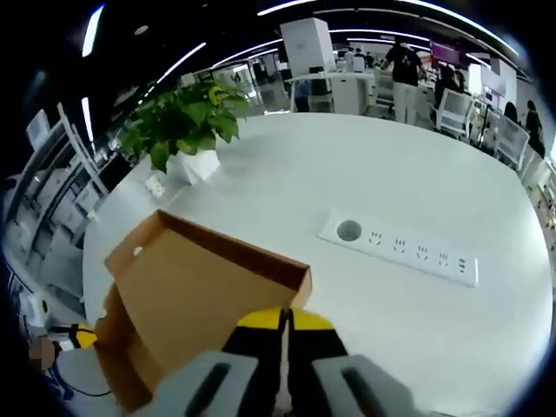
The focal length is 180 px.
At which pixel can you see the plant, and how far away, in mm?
[187, 122], 342 mm

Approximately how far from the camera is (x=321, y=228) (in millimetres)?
300

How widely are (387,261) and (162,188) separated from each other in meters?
0.686

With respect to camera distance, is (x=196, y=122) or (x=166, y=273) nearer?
(x=166, y=273)

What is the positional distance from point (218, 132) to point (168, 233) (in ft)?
0.970

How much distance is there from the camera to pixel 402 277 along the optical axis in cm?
21.3

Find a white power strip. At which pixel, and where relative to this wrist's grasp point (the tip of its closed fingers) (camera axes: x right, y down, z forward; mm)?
[400, 248], offset (167, -17, 116)

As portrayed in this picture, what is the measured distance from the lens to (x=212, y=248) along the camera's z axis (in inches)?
8.33

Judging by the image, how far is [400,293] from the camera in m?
0.201

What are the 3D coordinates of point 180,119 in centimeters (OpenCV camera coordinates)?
(-25.0, -24.8, 33.0)

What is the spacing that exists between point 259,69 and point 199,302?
648.3 cm

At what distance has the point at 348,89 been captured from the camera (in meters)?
2.085

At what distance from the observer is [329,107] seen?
3.236 m

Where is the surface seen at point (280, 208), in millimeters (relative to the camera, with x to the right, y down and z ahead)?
(-10, -28, 351)

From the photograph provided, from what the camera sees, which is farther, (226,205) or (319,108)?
(319,108)

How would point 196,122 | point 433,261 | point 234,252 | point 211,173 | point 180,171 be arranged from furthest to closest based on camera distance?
1. point 211,173
2. point 180,171
3. point 196,122
4. point 433,261
5. point 234,252

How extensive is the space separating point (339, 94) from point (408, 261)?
9.617 feet

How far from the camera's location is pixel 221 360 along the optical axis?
53 mm

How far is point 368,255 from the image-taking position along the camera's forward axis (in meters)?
0.249
